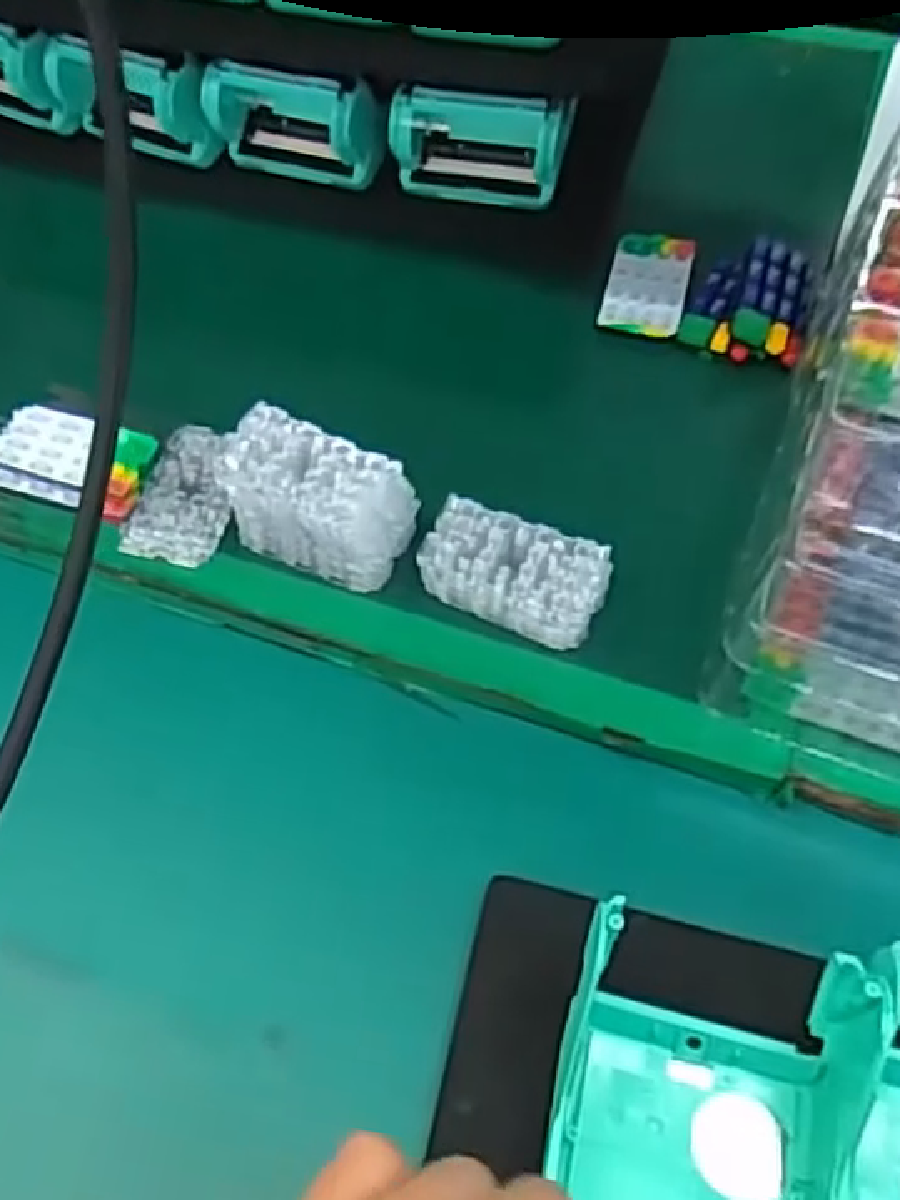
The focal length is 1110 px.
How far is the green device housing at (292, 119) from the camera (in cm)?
55.3
